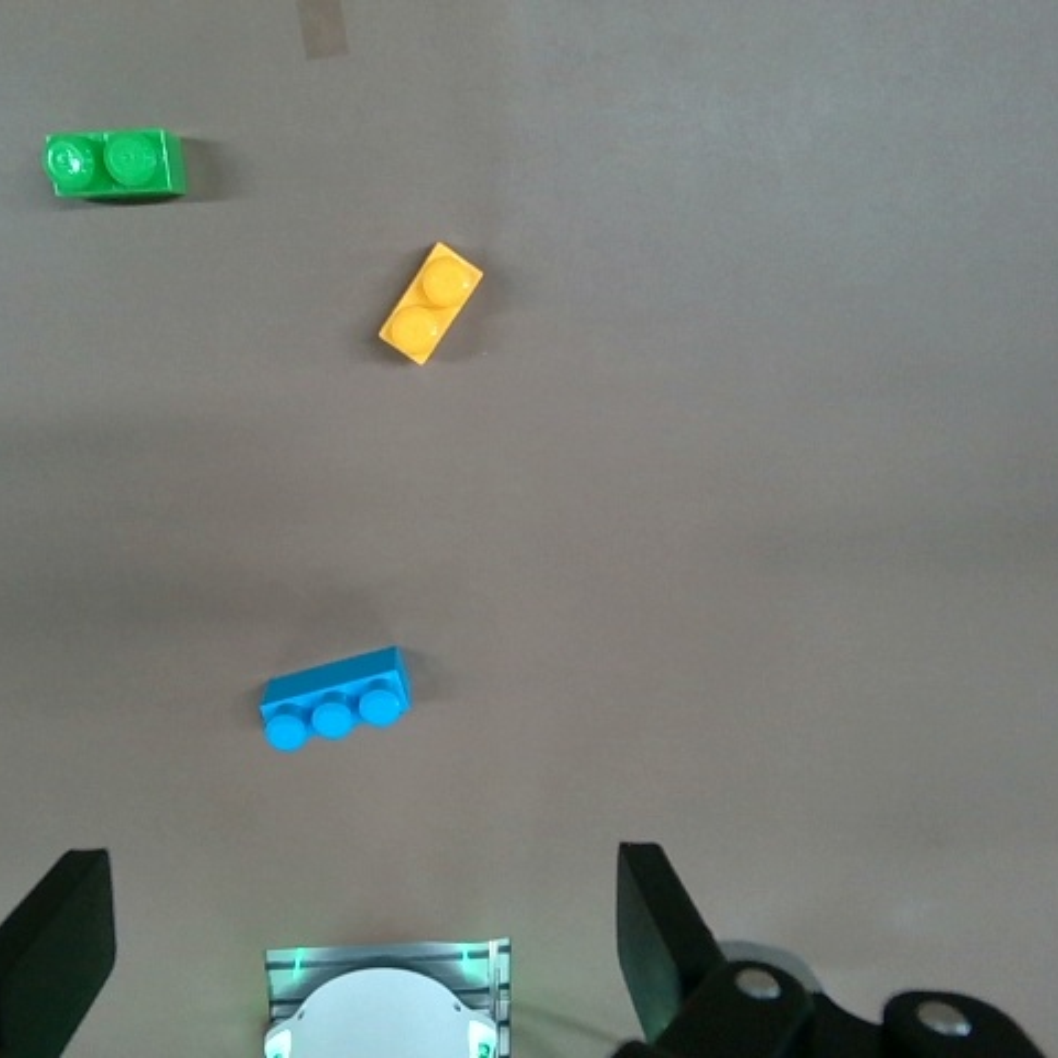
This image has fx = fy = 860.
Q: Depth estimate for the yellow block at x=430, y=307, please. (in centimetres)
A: The depth is 48.0 centimetres.
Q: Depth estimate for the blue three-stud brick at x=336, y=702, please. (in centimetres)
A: The depth is 55.0 centimetres.
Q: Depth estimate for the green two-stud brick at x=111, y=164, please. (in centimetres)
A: The depth is 44.3 centimetres.
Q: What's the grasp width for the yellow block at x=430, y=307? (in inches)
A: 1.3 inches or so.
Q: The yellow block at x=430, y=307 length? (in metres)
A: It comes to about 0.062 metres.
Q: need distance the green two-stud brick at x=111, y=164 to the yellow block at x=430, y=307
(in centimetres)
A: The distance is about 18.3 centimetres.
